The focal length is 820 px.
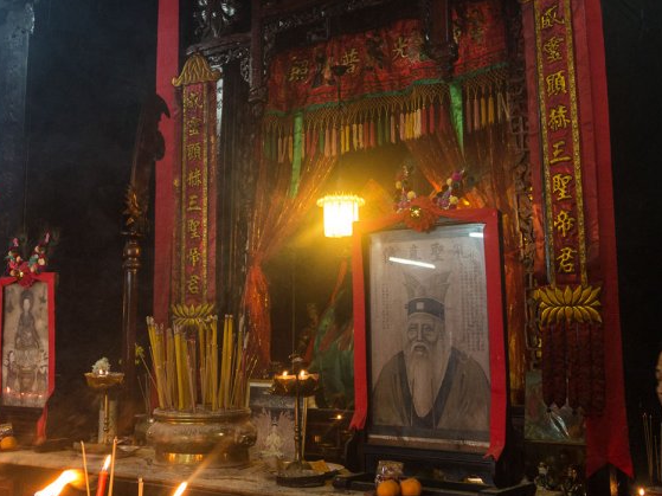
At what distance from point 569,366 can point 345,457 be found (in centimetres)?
126

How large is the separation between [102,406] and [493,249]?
2746 millimetres

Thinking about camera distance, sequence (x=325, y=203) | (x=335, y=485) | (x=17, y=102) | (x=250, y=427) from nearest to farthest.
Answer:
(x=335, y=485)
(x=250, y=427)
(x=325, y=203)
(x=17, y=102)

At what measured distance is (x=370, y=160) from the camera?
6.91 metres

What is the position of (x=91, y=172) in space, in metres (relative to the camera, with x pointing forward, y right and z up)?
(6.70, -2.02, 0.64)

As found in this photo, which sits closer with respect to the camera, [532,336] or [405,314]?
[405,314]

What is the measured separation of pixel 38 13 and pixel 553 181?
4.48 meters

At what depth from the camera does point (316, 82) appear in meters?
5.94

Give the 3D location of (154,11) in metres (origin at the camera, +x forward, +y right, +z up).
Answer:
(6.96, -1.56, 2.09)

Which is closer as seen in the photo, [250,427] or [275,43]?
[250,427]

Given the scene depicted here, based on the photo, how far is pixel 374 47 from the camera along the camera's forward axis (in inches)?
223

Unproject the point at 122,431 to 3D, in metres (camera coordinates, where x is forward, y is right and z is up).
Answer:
(5.33, -1.36, -1.19)

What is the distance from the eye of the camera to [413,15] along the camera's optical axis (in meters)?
5.56

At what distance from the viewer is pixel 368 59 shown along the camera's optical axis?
224 inches

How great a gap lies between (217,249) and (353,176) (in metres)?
1.48

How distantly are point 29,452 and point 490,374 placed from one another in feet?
9.27

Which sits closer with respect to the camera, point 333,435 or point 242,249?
point 333,435

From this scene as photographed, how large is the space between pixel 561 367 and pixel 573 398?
0.53 ft

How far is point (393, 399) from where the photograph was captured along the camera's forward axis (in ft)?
12.6

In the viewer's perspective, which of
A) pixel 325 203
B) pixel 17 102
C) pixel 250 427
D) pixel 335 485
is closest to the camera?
pixel 335 485

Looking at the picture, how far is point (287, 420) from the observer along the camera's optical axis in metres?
4.40

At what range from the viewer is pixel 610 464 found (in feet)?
14.4

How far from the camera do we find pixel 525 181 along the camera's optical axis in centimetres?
489
